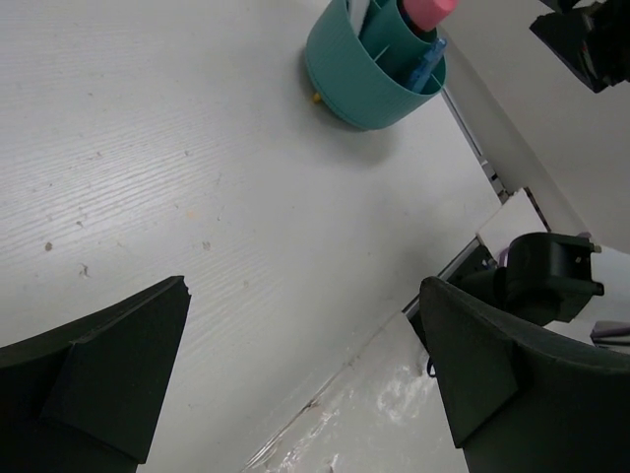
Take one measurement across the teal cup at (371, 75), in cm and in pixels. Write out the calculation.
True span ≈ 13.7 cm
Opposite edges: (308, 38), (419, 104)
Span in pixels = √((419 − 308)² + (104 − 38)²) = 129 px
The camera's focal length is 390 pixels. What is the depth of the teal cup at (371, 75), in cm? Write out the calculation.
Depth = focal length × true span / span in pixels = 390 × 13.7 / 129 = 41.4 cm
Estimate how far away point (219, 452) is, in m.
0.279
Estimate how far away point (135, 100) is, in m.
0.319
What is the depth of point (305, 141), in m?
0.413
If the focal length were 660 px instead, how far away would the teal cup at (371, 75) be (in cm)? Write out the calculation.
Depth = focal length × true span / span in pixels = 660 × 13.7 / 129 = 70.1 cm
